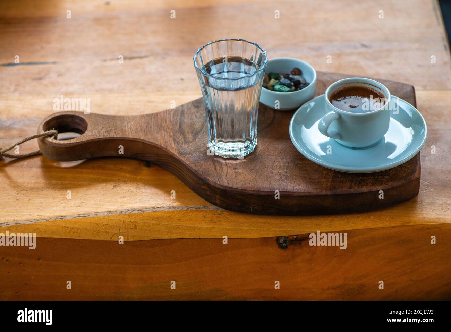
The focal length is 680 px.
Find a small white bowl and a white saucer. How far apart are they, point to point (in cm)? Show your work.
Small white bowl: pixel (292, 95), depth ≈ 63.0 cm
White saucer: pixel (358, 159), depth ≈ 57.9 cm
Gap in the image plane ≈ 7.8 cm
Depth gap = 63.0 − 57.9 = 5.1 cm
Total distance = √(gap in the image plane² + depth gap²) = √(7.8² + 5.1²) = 9.3 cm
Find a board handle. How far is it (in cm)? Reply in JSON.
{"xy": [92, 137], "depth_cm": 62.6}
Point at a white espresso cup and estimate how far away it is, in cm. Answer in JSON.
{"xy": [356, 122], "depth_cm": 56.4}
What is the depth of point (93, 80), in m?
0.740
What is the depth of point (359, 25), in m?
0.801
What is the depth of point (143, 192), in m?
0.616
